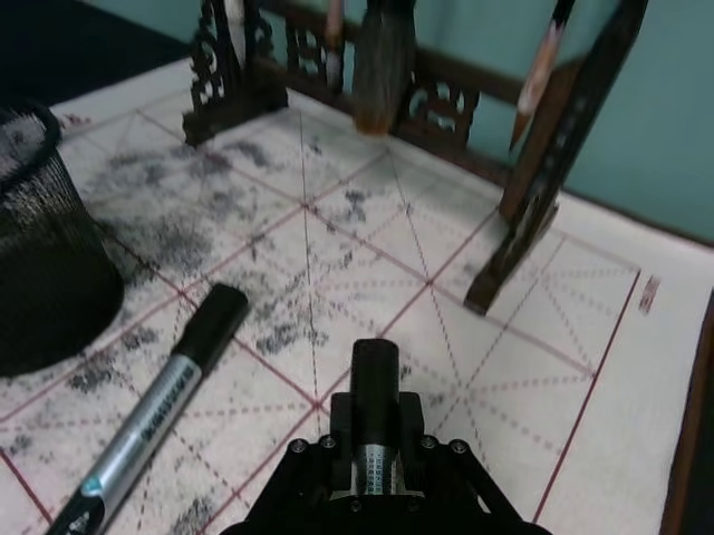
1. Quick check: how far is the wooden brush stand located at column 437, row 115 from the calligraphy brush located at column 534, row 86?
0.066m
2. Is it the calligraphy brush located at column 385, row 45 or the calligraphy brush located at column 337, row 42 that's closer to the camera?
the calligraphy brush located at column 385, row 45
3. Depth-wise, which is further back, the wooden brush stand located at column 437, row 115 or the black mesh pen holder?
the wooden brush stand
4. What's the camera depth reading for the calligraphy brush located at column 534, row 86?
0.195m
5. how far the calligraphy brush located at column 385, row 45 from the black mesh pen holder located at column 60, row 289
0.188m
